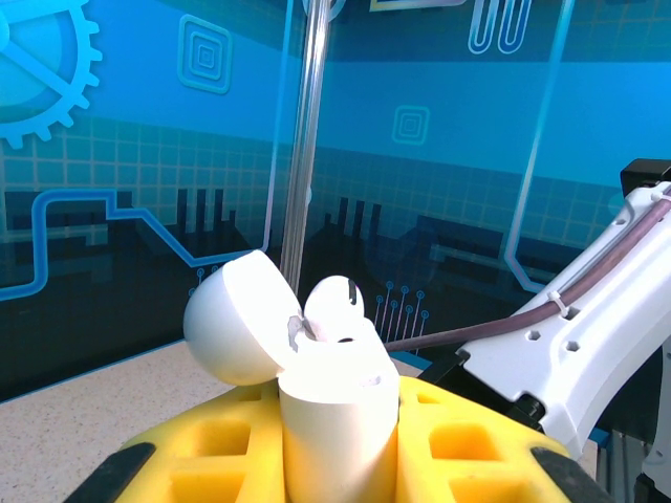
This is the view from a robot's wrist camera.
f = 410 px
The distance between the lens and the open charging case @ (341, 383) is 67 millimetres.
The distance between the lens and point (352, 27) is 877 millimetres.
The distance between the lens and point (257, 304) is 66 millimetres.
The distance between the lens and point (315, 93) is 934 millimetres.
The distance between the lens and point (594, 349) is 195 millimetres.
The distance between the lens and point (239, 370) is 67 millimetres.
The straight-line distance between the open charging case @ (341, 383) and point (257, 304) is 19 millimetres.
